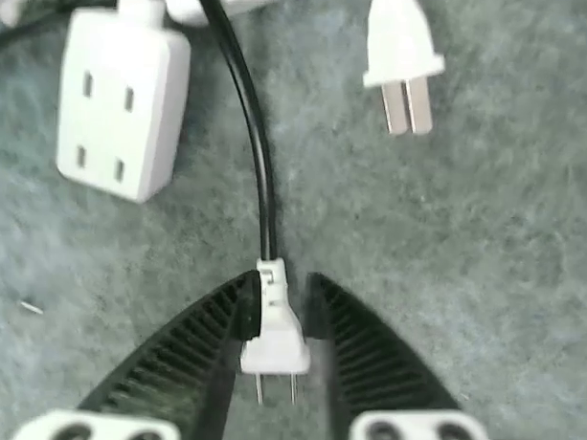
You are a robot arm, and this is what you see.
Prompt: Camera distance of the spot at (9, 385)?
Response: Approximately 17.9 cm.

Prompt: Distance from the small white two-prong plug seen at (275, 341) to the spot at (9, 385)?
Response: Around 12.1 cm, point to point.

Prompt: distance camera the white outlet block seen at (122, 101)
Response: I'd estimate 12.2 cm.

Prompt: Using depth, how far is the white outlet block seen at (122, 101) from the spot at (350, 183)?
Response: I get 7.5 cm.

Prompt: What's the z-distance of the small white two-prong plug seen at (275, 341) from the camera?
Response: Its depth is about 14.1 cm.

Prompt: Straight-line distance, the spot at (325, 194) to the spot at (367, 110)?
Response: roughly 3.1 cm

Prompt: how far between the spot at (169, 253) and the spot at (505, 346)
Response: About 12.5 cm, straight-line.

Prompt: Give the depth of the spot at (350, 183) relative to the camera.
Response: 14.7 cm, roughly.

